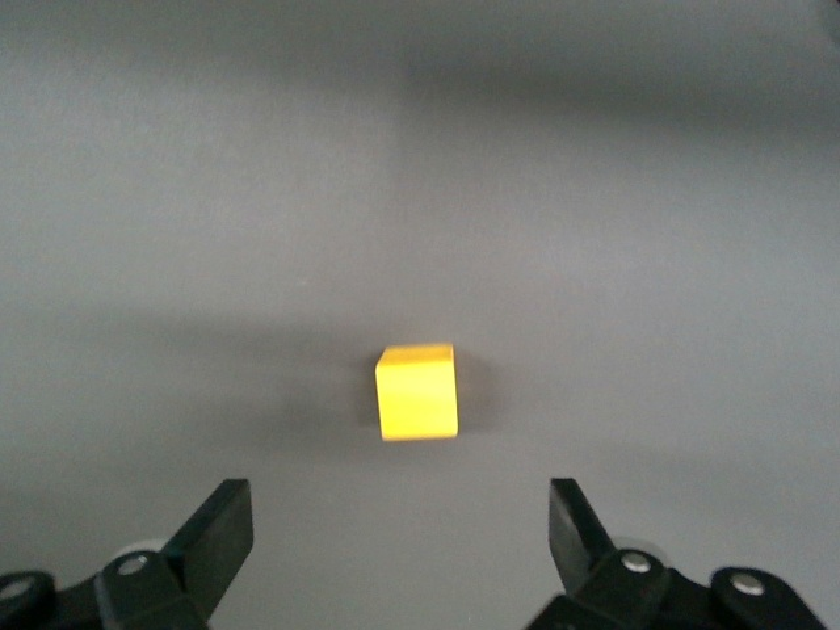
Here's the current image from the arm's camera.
Grasp planning: width of the block at <415, 374>? -> roughly 0.050 m
What is the depth value of the block at <415, 374>? -> roughly 0.324 m
